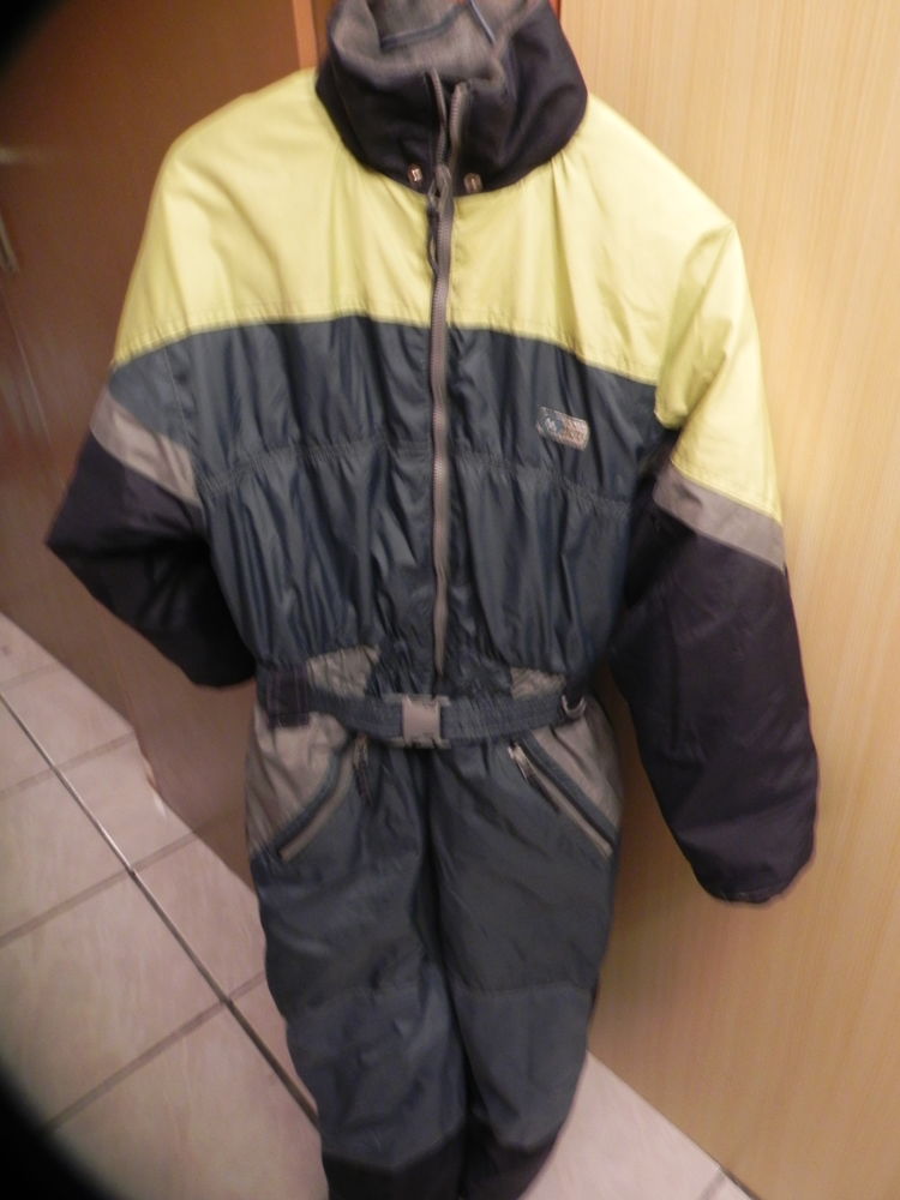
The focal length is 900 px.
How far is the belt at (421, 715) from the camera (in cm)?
86.5
